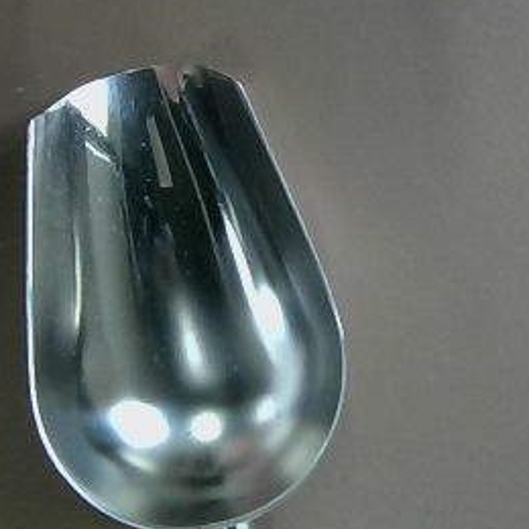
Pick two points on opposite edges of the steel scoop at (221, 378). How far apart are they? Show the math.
Actual size ≈ 9.8 cm
Edge pixels: (31, 378), (342, 378)
Apparent size = 342 − 31 = 311 px
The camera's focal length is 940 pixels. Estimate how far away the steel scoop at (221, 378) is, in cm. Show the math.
Distance from the camera = focal length × actual size ÷ apparent size = 940 × 9.8 ÷ 311 = 29.6 cm
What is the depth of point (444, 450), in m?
0.34
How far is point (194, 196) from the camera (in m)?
0.31
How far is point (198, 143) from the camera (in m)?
0.31
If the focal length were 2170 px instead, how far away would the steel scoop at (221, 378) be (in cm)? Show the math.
Distance from the camera = focal length × actual size ÷ apparent size = 2170 × 9.8 ÷ 311 = 68.4 cm
